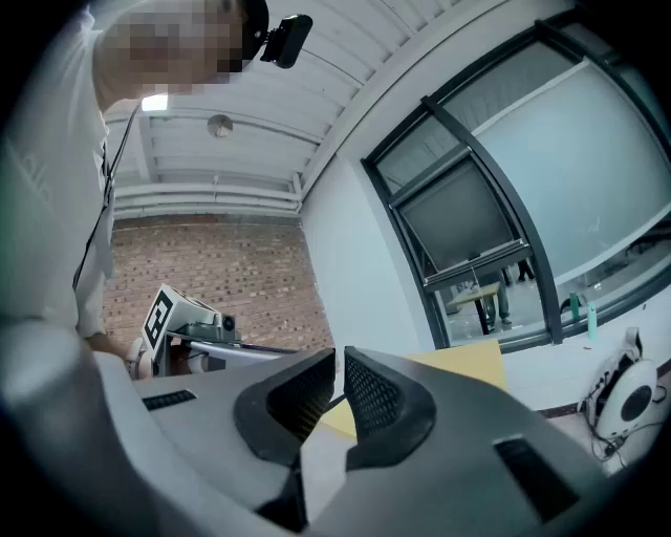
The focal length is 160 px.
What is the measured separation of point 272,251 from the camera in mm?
1873

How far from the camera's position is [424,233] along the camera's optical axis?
138.4 cm

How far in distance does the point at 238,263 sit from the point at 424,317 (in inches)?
75.59

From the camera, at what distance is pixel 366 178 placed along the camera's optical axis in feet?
5.037

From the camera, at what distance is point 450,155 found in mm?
952

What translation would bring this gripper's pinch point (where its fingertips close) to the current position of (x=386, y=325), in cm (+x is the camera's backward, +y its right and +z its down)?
(-117.7, 41.2, 43.4)

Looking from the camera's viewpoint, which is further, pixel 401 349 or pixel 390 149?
pixel 390 149

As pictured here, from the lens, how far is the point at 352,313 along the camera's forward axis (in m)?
1.603

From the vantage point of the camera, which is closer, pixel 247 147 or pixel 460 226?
pixel 460 226

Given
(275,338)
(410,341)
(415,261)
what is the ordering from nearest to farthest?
(410,341), (415,261), (275,338)

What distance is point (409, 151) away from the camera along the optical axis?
1.385 m

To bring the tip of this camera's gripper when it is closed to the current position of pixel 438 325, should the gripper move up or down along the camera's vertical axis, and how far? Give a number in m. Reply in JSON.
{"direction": "down", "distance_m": 0.462}

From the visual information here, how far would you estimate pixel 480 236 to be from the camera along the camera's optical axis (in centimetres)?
102.4

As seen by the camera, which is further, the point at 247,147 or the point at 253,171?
the point at 253,171

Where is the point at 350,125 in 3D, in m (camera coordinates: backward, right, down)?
(-1.280, 0.118, -1.455)

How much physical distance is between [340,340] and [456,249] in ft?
5.148

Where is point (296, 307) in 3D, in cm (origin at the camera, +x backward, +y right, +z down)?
(-179.7, -50.3, 45.9)

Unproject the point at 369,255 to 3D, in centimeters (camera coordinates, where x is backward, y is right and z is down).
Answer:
(-138.1, 27.0, -11.9)

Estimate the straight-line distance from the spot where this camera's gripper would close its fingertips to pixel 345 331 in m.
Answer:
1.745

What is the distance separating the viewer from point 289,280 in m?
1.879

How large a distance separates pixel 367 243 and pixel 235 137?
1.735 meters

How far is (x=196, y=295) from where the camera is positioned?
1.231 m

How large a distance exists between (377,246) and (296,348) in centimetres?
137.3

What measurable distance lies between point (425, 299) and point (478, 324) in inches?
23.71

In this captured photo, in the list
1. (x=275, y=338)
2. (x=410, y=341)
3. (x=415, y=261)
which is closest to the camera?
(x=410, y=341)

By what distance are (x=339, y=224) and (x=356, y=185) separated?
1.469ft

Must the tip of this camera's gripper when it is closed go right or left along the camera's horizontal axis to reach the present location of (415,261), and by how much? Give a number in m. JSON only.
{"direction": "right", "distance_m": 0.683}
